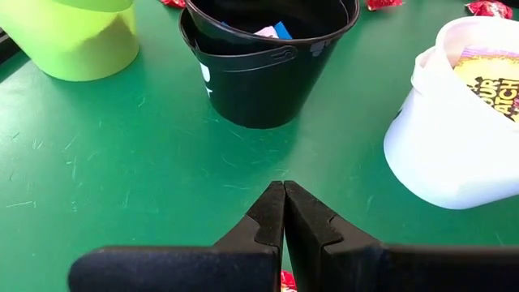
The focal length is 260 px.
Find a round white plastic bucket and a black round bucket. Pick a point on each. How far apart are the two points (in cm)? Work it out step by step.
Round white plastic bucket: pixel (451, 139), depth ≈ 19.0 cm
Black round bucket: pixel (260, 81), depth ≈ 20.5 cm
Gap across the image ≈ 14.7 cm
Depth gap = 20.5 - 19.0 = 1.5 cm
Total distance = √(gap across the image² + depth gap²) = √(14.7² + 1.5²) = 14.8 cm
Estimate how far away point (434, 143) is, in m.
0.207
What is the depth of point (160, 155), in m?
0.245
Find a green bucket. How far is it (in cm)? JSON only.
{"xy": [75, 35], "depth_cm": 23.9}
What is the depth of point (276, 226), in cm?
6.6
